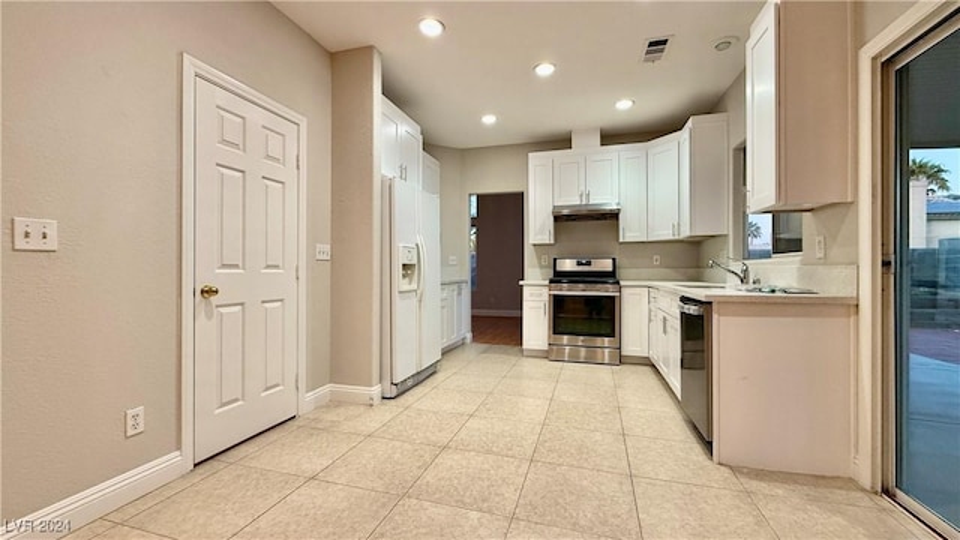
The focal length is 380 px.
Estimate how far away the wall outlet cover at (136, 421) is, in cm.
168.0
